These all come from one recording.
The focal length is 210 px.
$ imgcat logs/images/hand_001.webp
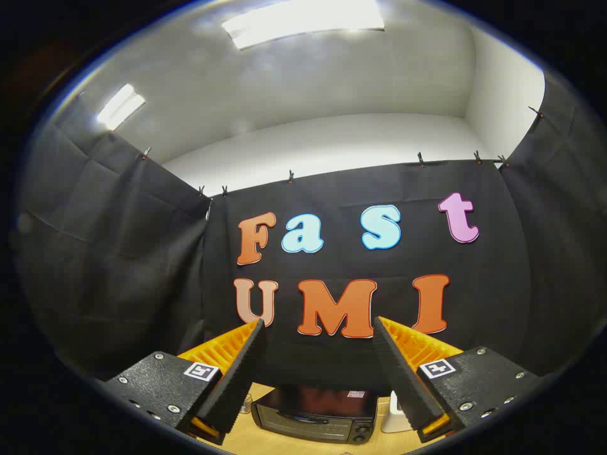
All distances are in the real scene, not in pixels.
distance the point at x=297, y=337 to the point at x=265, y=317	0.190 m
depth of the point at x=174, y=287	0.912 m
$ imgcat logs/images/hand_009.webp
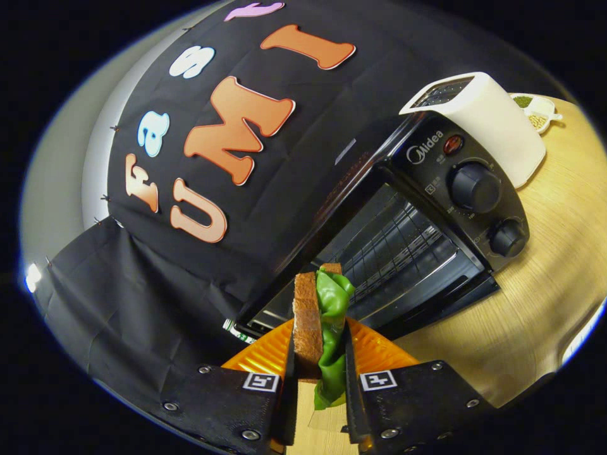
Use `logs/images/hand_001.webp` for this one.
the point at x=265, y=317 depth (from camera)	0.875 m
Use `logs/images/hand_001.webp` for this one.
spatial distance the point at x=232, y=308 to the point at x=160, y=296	0.399 m
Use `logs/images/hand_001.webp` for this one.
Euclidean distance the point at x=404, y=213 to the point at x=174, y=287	1.228 m
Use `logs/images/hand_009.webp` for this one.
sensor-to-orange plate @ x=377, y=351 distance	0.084 m
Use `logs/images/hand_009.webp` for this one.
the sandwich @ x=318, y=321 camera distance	0.106 m
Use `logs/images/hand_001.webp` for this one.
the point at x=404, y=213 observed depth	0.846 m
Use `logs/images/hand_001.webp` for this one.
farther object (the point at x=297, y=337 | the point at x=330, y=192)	the point at x=330, y=192
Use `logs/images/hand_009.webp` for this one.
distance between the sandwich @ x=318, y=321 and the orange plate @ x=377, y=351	0.039 m
